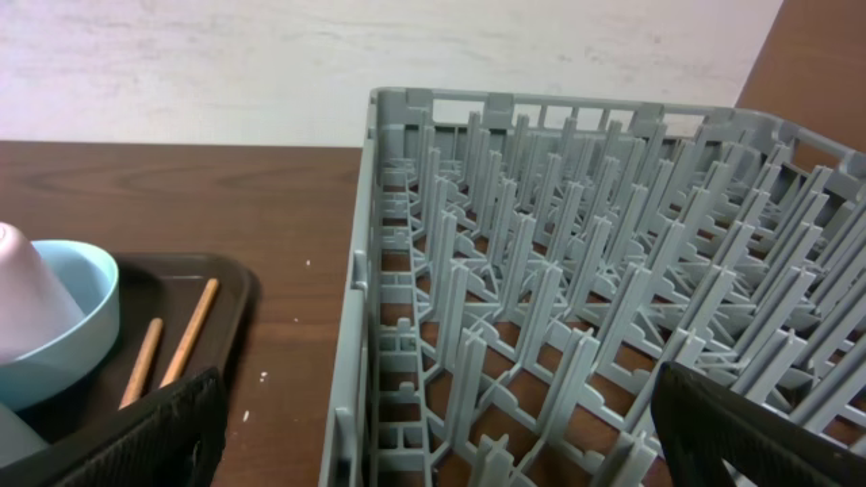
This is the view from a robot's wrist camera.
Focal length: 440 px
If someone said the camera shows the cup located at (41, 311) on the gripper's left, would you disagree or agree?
agree
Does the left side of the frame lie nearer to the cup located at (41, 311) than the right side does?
yes
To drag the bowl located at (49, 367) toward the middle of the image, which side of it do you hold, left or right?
right
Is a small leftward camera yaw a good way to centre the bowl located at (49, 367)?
yes
